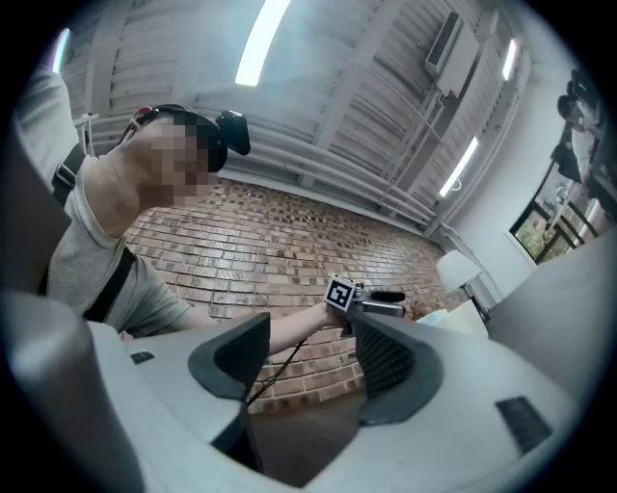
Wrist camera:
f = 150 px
measured distance the point at (337, 336) to the point at (338, 321) (cm): 49.0
proximity winner the point at (291, 340) vs the point at (352, 346): point at (291, 340)
the point at (338, 321) distance from lens (cm): 28.9
the point at (337, 336) camera depth (cm): 66.3
